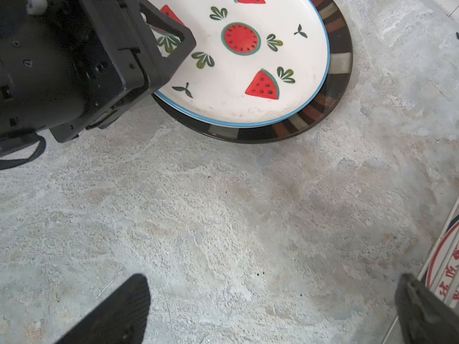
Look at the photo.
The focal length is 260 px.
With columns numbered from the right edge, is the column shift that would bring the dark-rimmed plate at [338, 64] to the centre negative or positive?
positive
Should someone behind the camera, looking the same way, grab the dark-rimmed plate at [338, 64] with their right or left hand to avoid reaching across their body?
right
